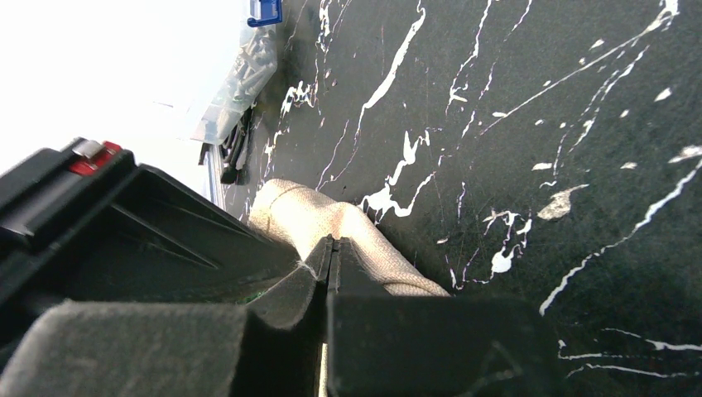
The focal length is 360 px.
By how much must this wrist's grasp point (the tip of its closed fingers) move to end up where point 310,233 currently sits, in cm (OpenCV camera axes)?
(-1.0, -0.4, 0.8)

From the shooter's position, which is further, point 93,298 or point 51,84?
point 51,84

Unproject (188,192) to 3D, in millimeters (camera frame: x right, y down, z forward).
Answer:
(-72, -4, 157)

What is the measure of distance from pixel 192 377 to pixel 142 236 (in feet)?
0.446

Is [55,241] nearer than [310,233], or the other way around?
[55,241]

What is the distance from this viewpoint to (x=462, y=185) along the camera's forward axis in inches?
4.54

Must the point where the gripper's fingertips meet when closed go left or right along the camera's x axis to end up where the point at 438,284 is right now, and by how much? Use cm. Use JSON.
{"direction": "right", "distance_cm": 3.7}

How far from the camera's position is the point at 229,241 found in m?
0.159

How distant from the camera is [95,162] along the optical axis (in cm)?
13.8

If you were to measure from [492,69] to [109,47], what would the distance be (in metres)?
0.492

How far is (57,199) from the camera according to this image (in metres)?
0.123

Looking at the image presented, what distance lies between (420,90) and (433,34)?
0.067 feet

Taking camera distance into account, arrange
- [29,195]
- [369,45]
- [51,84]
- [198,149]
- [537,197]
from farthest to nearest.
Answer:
[198,149], [51,84], [369,45], [29,195], [537,197]

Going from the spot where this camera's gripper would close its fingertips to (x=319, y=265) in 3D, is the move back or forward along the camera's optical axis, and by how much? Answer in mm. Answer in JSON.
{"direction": "back", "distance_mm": 43}

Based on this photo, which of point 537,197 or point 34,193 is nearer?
point 537,197

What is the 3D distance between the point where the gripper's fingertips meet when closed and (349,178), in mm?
42

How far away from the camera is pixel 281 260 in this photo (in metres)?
0.162

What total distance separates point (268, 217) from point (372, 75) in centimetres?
8.2

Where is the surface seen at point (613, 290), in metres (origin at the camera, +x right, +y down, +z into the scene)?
(0.057, 0.019, 0.077)

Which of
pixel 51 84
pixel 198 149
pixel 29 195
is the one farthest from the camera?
pixel 198 149

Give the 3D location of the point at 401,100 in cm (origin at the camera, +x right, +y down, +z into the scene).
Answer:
(2.0, -4.1, 14.6)

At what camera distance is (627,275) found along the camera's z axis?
2.94 inches

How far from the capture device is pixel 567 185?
8.7 centimetres

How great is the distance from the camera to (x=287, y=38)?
0.274m

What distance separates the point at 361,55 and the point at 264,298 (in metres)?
0.136

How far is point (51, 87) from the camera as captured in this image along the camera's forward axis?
44.7cm
